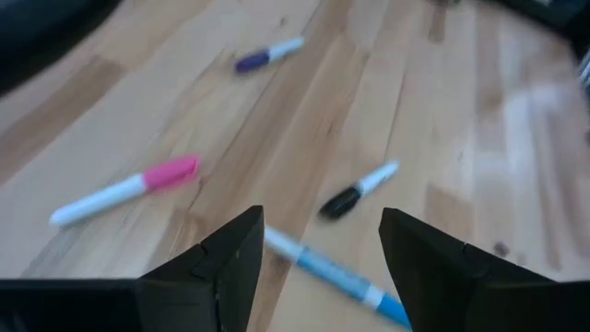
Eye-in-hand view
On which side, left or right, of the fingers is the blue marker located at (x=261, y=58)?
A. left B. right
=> A
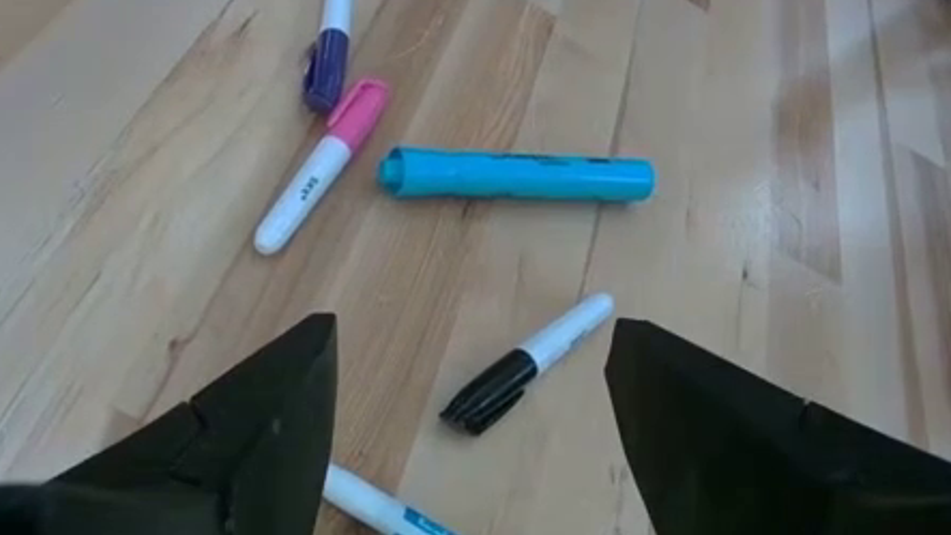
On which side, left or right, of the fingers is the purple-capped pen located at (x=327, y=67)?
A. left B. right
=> A
